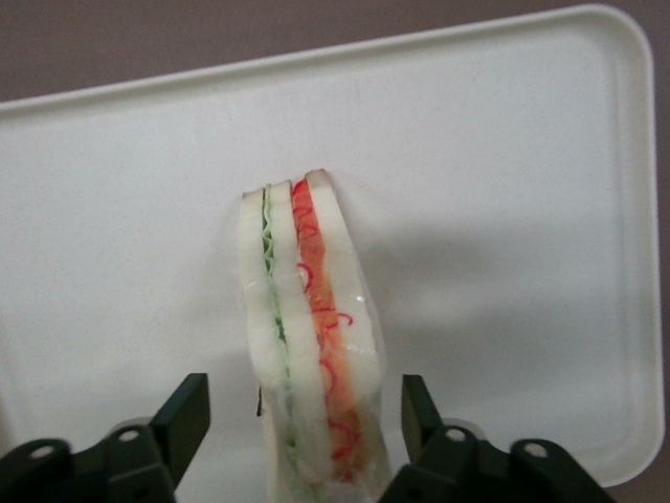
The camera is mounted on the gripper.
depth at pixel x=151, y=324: 0.223 m
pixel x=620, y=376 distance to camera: 0.240 m
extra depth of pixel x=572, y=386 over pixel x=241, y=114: 0.031 m
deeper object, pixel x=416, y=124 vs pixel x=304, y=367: Pixel x=416, y=124
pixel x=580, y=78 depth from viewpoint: 0.212 m
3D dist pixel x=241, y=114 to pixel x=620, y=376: 0.263 m
